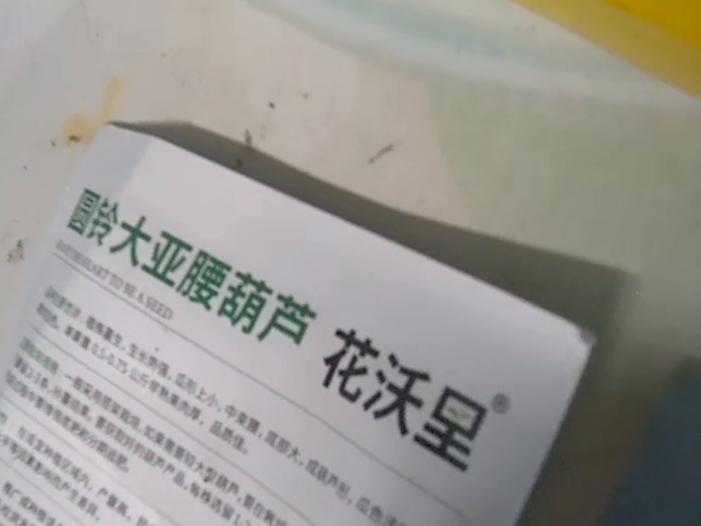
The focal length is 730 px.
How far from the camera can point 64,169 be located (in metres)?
0.160

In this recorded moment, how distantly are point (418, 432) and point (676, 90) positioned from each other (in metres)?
0.056

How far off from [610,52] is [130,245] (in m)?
0.089

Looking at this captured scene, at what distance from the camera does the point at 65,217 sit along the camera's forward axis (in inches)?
6.09

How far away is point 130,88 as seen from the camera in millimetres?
156

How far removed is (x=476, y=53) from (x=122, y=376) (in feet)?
0.267

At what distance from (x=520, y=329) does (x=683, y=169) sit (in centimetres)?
2.9

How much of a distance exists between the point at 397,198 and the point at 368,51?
0.026 m

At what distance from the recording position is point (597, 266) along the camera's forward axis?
106mm

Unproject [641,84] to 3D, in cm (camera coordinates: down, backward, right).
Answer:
(-2.2, -11.1, 4.0)

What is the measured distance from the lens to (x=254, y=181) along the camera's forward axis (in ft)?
0.447

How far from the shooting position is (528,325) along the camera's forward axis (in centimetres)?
10.7

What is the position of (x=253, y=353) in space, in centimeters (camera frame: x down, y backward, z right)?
(1.5, -12.6, -1.7)

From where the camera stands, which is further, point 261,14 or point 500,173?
point 261,14

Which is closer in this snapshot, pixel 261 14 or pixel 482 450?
pixel 482 450

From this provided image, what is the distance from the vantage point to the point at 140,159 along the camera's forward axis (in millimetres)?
149

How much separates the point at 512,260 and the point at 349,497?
4.1cm

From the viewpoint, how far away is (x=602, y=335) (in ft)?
0.339

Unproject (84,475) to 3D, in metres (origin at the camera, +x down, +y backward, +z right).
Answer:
(0.039, -0.136, -0.052)

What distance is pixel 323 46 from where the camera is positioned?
137 millimetres
